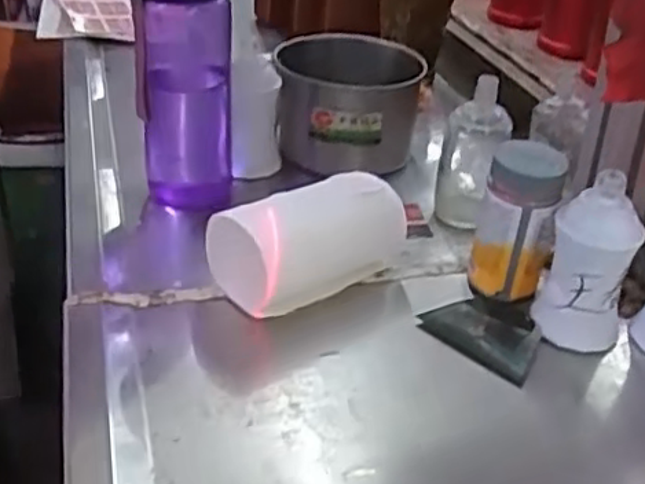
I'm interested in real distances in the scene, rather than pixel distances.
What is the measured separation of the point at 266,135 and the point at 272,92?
3.7 centimetres

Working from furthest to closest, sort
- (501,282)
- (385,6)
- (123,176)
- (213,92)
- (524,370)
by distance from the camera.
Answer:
(123,176) > (385,6) > (213,92) > (501,282) > (524,370)

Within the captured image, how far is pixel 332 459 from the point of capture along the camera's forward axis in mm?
446

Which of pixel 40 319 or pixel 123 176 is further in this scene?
pixel 40 319

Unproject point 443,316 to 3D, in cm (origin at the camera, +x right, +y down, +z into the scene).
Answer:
(8.4, 5.2, 56.0)

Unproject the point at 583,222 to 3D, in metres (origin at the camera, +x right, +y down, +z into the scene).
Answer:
(0.167, -0.013, 0.512)

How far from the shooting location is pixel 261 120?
677 millimetres

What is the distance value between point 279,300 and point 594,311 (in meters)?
0.209

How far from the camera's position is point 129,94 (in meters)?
1.039

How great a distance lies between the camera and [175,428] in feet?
1.487

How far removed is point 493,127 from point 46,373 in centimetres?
133.1

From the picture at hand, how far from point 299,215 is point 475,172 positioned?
0.578ft

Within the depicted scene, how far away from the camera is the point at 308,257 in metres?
0.555

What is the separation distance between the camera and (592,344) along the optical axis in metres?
0.543

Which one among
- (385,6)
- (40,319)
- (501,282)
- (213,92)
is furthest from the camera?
(40,319)

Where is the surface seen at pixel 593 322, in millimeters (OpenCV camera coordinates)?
(181, 54, 536)

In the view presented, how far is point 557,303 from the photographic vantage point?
534mm

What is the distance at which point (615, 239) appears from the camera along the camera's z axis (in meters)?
0.503

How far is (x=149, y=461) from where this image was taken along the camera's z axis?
1.420 feet

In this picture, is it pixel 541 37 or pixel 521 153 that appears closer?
pixel 521 153

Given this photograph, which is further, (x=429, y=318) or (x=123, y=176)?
(x=123, y=176)

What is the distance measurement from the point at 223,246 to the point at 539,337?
222 mm

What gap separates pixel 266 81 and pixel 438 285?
0.757 feet
